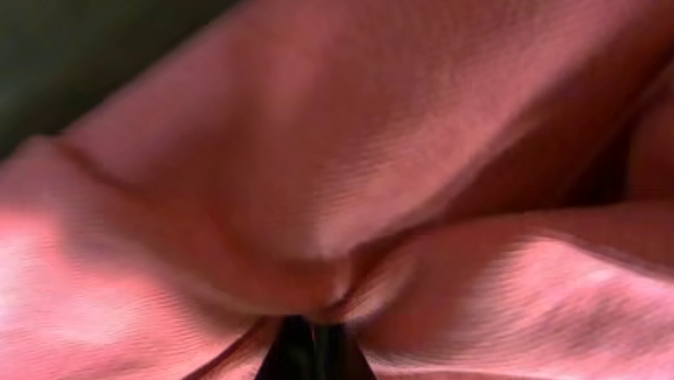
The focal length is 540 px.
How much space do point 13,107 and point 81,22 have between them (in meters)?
0.018

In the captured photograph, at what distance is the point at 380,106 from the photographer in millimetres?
78

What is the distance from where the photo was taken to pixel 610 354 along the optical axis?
0.326ft

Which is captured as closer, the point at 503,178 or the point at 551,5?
the point at 551,5

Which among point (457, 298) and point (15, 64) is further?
point (457, 298)

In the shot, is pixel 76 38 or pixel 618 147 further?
pixel 618 147

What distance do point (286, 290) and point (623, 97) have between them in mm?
65

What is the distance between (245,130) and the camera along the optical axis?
0.081 m

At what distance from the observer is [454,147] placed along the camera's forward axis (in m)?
0.085

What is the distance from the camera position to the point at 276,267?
93 mm

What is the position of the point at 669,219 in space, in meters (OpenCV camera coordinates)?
(0.055, 0.005, 0.090)

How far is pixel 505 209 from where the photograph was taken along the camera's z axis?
0.099 metres

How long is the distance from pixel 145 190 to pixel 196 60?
0.024m

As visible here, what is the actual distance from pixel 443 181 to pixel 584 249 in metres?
0.025

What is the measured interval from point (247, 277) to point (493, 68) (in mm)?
52

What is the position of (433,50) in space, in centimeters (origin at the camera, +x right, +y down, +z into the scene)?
(1.3, -2.0, 7.5)

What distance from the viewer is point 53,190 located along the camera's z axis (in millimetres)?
80

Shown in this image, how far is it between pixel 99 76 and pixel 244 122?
0.071ft

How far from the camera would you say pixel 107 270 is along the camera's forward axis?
3.45 inches

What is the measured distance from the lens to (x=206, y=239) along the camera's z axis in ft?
0.290

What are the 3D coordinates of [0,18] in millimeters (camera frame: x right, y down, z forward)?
(-44, -22, 66)
